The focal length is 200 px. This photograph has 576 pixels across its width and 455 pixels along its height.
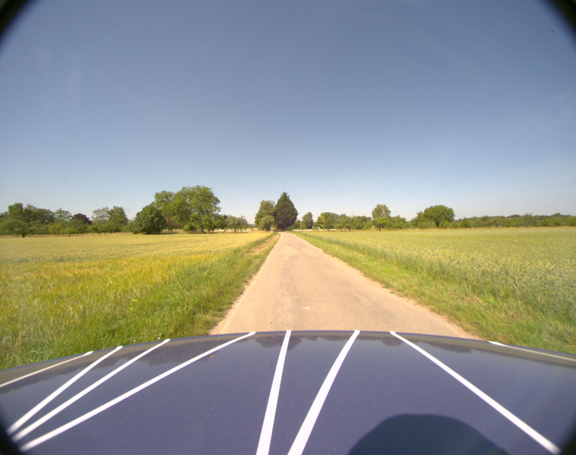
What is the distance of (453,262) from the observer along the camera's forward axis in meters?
6.44

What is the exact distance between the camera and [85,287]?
5690 millimetres

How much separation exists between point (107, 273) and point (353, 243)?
12750mm

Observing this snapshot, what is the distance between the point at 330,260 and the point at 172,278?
7063 mm

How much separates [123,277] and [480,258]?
473 inches

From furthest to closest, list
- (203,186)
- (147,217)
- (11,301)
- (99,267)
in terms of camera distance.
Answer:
(203,186) > (147,217) > (99,267) > (11,301)

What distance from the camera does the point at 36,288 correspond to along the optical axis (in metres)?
6.12

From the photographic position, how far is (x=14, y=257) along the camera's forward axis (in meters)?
13.0

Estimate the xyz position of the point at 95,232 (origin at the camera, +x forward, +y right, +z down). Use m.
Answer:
(66.26, -63.52, 0.91)

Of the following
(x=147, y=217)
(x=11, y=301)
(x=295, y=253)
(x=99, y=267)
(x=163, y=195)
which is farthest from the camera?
(x=163, y=195)

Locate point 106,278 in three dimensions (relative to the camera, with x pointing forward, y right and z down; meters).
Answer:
(6.72, -6.06, 1.62)

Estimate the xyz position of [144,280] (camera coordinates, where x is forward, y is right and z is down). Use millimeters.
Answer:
(5516, -3949, 1383)

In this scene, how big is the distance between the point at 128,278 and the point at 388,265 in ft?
30.5

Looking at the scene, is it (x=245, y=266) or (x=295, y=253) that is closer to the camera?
(x=245, y=266)

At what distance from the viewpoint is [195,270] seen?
22.7 feet

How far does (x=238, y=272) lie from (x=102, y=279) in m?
4.55

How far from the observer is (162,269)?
689 cm

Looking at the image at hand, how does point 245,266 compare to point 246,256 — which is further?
point 246,256

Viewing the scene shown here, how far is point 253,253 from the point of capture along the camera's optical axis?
12467mm

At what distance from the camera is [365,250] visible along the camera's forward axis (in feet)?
36.6

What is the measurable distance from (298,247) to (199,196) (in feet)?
176

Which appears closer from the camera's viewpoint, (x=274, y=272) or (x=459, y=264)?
(x=459, y=264)

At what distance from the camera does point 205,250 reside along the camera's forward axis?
1414 cm
